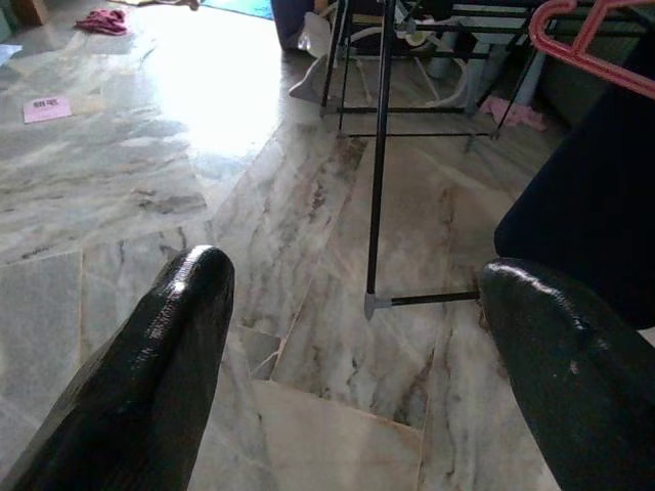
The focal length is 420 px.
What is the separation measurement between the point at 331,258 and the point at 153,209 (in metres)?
0.476

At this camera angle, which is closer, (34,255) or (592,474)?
(592,474)

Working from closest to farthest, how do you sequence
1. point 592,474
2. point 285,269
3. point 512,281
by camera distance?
point 592,474, point 512,281, point 285,269

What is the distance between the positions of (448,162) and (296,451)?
3.120 ft

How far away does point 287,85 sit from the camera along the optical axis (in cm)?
151.4

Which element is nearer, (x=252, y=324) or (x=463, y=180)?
(x=252, y=324)

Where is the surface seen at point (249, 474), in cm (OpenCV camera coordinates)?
(-14.1, 38.5, 69.3)

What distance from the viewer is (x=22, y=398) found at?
74.0 centimetres

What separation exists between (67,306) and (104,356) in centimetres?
96.2

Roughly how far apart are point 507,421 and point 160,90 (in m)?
1.421

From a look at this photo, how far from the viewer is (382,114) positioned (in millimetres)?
723

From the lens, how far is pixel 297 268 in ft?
3.208

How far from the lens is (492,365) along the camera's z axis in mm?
864

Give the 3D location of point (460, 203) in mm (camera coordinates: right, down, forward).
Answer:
(362, -119, 1186)

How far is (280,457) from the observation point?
2.343 feet

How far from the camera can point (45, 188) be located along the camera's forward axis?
1.072 meters

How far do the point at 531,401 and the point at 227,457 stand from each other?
0.741 metres

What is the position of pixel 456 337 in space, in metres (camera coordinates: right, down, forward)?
(0.268, 0.200, 0.898)

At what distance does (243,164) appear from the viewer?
47.58 inches

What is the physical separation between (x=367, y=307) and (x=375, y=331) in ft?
0.178

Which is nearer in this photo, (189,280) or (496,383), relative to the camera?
(189,280)

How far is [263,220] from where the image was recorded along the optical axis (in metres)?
1.069

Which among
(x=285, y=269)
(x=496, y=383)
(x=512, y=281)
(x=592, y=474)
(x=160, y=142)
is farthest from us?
(x=160, y=142)
